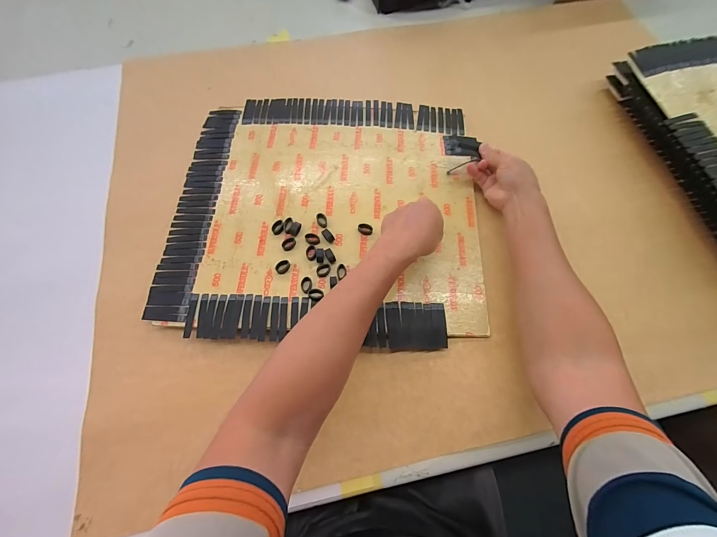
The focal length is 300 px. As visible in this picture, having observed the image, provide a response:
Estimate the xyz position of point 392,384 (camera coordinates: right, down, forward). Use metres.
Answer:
(0.043, 0.147, 0.384)

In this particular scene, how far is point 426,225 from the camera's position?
348 millimetres

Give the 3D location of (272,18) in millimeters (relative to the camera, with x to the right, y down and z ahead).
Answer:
(-193, -559, 678)

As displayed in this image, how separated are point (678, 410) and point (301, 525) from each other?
529 mm

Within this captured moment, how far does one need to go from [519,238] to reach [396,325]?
19.8 centimetres

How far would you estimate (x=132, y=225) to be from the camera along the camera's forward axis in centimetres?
44.5

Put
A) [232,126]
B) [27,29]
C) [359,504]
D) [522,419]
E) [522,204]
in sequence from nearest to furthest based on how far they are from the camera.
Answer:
[522,419] → [522,204] → [359,504] → [232,126] → [27,29]

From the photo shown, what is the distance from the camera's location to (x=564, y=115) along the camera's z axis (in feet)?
1.859

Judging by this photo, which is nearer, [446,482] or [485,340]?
[485,340]

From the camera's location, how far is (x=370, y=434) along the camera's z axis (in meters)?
0.362

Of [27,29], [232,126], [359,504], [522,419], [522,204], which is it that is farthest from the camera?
[27,29]

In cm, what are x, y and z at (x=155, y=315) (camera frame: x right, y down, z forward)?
(-26.9, 6.2, 40.2)

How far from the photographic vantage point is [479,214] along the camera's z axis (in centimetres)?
48.0

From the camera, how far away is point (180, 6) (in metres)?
0.681

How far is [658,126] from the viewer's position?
490mm

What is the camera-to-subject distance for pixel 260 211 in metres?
0.457

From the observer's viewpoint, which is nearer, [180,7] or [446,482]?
[446,482]

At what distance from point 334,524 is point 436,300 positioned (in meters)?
0.357

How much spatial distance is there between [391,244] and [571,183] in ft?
1.302

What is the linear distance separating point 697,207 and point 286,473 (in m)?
0.663

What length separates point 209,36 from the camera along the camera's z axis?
0.664 meters

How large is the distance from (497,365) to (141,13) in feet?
3.198
